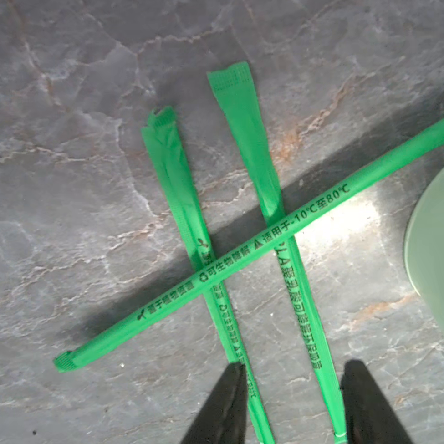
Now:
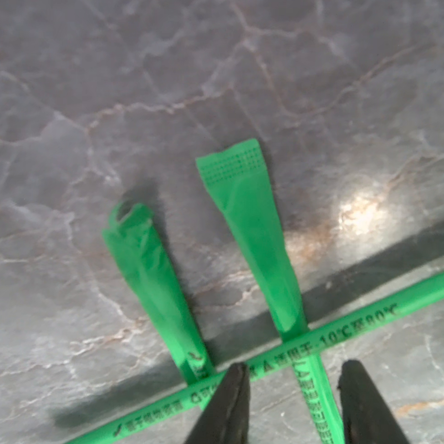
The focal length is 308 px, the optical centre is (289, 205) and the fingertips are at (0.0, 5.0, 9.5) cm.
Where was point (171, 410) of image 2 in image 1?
[184, 289]
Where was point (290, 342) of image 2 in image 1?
[273, 224]
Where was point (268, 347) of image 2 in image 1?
[257, 234]
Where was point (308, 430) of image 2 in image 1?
[294, 333]
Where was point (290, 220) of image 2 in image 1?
[270, 126]
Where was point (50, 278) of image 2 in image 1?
[99, 175]
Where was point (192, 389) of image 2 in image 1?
[200, 272]
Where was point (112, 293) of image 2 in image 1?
[143, 189]
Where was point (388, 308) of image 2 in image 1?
[341, 188]
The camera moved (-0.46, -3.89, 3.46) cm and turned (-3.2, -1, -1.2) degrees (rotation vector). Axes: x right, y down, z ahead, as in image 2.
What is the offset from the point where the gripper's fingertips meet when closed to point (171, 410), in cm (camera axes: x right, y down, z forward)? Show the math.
Match in image 1: (184, 289)
Lens distortion: small
Corrected for the turn = (184, 289) rotated by (3.2, 1, 1.2) degrees = (190, 268)
Shift in y = 268 − 410 = -142 px
Pixels from centre = 268 − 205 = 63 px
Depth = (focal length × move down − pixels from centre × move ahead) / shift = (308 × (-3.89) − 63 × 3.46) / (-142) = (-1198.12 − 217.98) / (-142) = -1416.1 / (-142) = 10.0 cm
Right of the camera ≈ -3.8 cm
Down from the camera ≈ 6.3 cm
Offset = (right, down, depth) − fingertips = (-3.8, 6.3, 10.0) − (0.0, 5.0, 9.5) = (-3.8, 1.3, 0.5) cm
Is that point where the fingertips would close? maybe
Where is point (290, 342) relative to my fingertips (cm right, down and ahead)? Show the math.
Match in image 1: (273, 224)
Lens distortion: small
Corrected for the turn = (273, 224) rotated by (3.2, 1, 1.2) degrees = (278, 206)
Shift in y = 206 − 342 = -136 px
Pixels from centre = 206 − 205 = 1 px
Depth = (focal length × move down − pixels from centre × move ahead) / shift = (308 × (-3.89) − 1 × 3.46) / (-136) = (-1198.12 − 3.46) / (-136) = -1201.58 / (-136) = 8.8 cm
Right of the camera ≈ 0.0 cm
Down from the camera ≈ 3.7 cm
Offset = (right, down, depth) − fingertips = (0.0, 3.7, 8.8) − (0.0, 5.0, 9.5) = (0.0, -1.3, -0.7) cm
Is that point where the fingertips would close? maybe
